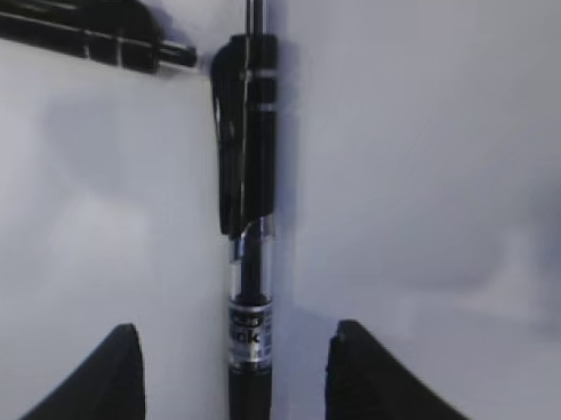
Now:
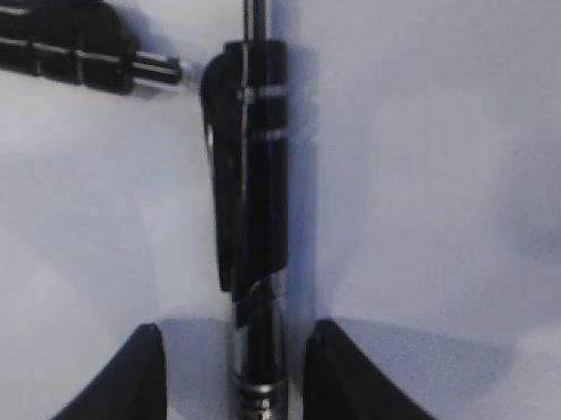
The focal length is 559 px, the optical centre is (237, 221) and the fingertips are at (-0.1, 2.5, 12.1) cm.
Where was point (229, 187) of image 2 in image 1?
[230, 149]
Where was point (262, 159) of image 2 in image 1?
[256, 126]
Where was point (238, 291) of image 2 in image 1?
[234, 232]
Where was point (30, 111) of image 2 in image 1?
[73, 86]
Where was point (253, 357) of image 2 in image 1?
[245, 284]
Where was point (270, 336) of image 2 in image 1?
[259, 267]
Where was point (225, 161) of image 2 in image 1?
[228, 128]
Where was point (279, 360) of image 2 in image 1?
[266, 287]
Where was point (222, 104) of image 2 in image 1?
[227, 83]
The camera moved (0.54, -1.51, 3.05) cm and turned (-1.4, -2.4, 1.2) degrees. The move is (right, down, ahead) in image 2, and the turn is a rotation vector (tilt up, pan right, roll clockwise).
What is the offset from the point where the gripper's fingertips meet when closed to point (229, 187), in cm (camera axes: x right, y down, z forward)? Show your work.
Same point in image 1: (230, 149)
Lens distortion: small
Without the rotation = (230, 149) rotated by (1.4, 2.4, -1.2) degrees = (252, 135)
Parallax in y = 135 - 187 = -52 px
Pixels from centre = 135 - 221 = -86 px
Depth = (focal length * move down - pixels from centre * move ahead) / parallax = (559 * (-1.51) - (-86) * 3.05) / (-52) = (-844.09 - (-262.3)) / (-52) = -581.79 / (-52) = 11.2 cm
Right of the camera = (x - centre x) * depth / focal length = (229 - 237) * 11.2 / 559 = -0.2 cm
Down from the camera = (y - centre y) * depth / focal length = (187 - 221) * 11.2 / 559 = -0.7 cm
From the fingertips = (right, down, depth) - fingertips = (-0.2, -0.7, 11.2) - (-0.1, 2.5, 12.1) = (-0.1, -3.2, -0.9) cm
Between the fingers? no
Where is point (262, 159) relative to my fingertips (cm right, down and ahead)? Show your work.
Same point in image 1: (256, 126)
Lens distortion: small
Without the rotation = (256, 126) rotated by (1.4, 2.4, -1.2) degrees = (277, 111)
Parallax in y = 111 - 159 = -48 px
Pixels from centre = 111 - 221 = -110 px
Depth = (focal length * move down - pixels from centre * move ahead) / parallax = (559 * (-1.51) - (-110) * 3.05) / (-48) = (-844.09 - (-335.5)) / (-48) = -508.59 / (-48) = 10.6 cm
Right of the camera = (x - centre x) * depth / focal length = (262 - 237) * 10.6 / 559 = 0.5 cm
Down from the camera = (y - centre y) * depth / focal length = (159 - 221) * 10.6 / 559 = -1.2 cm
From the fingertips = (right, down, depth) - fingertips = (0.5, -1.2, 10.6) - (-0.1, 2.5, 12.1) = (0.6, -3.7, -1.5) cm
Between the fingers? no
